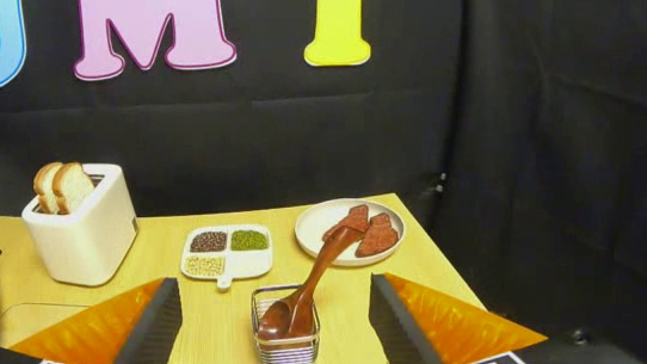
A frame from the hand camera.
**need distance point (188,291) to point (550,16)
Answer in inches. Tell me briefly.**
Around 37.7 inches.

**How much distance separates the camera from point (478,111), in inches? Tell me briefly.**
Roughly 37.2 inches from the viewpoint.

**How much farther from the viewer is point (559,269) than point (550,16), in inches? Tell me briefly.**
5.4 inches more distance.

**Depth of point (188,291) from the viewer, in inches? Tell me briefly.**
The depth is 22.0 inches.

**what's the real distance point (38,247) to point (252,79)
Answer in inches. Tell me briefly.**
Around 22.3 inches.

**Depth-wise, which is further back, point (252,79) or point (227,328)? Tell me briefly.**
The more distant is point (252,79).

